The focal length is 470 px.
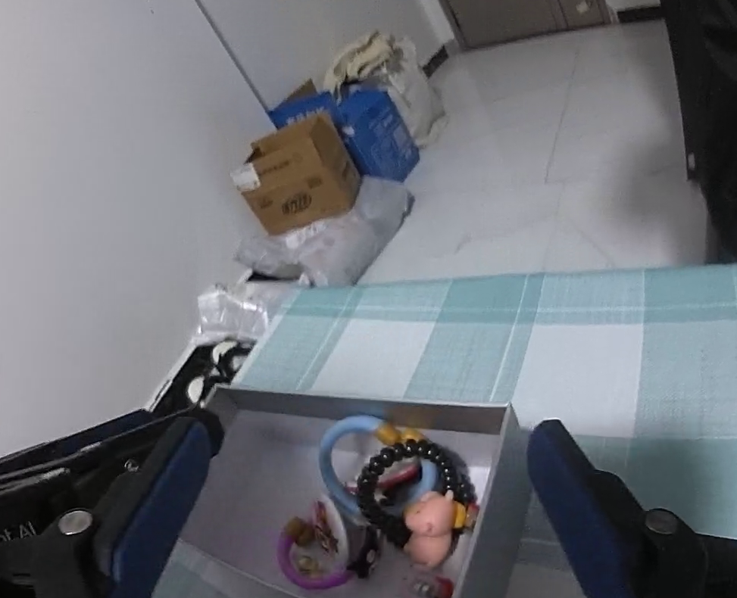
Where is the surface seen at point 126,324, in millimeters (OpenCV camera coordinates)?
(-576, 61, 1004)

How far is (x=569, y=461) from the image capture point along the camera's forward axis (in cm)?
8.5

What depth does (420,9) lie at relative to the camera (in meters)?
2.088

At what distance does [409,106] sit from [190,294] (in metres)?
0.916

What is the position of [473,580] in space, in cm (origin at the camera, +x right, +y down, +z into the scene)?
(3.6, 9.7, 13.8)

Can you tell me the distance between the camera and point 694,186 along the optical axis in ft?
2.762

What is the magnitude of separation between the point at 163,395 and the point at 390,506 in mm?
1009

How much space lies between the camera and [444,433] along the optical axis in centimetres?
21.1

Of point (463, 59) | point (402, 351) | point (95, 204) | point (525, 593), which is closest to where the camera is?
point (525, 593)

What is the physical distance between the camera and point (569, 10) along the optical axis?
5.980 ft

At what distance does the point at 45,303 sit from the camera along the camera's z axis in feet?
2.759

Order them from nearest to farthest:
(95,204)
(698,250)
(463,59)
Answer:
(698,250), (95,204), (463,59)

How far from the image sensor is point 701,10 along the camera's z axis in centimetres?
23.6

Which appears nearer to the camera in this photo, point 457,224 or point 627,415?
point 627,415

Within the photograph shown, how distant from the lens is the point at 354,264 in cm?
113.1

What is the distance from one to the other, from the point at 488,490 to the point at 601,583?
0.308ft

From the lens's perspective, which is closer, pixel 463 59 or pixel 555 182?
pixel 555 182

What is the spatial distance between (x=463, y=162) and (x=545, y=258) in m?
0.556

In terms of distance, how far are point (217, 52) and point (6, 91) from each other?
2.056ft

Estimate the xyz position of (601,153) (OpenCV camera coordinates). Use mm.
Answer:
(621, -388, 1092)

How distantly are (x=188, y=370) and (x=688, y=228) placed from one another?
46.76 inches

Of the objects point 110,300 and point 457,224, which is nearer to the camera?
point 110,300

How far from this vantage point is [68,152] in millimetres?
858
